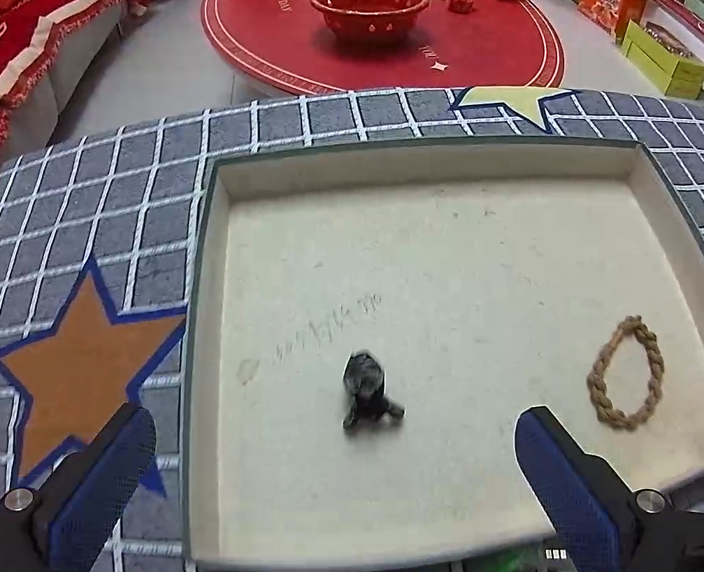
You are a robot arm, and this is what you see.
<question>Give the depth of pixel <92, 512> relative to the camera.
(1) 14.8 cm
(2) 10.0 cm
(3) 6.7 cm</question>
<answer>3</answer>
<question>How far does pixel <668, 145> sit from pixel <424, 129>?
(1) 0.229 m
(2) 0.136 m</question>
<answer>1</answer>
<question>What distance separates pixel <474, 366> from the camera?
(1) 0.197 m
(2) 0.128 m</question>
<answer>1</answer>
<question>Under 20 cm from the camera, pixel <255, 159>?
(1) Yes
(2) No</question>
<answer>2</answer>
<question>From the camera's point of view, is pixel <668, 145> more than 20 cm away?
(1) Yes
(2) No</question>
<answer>1</answer>
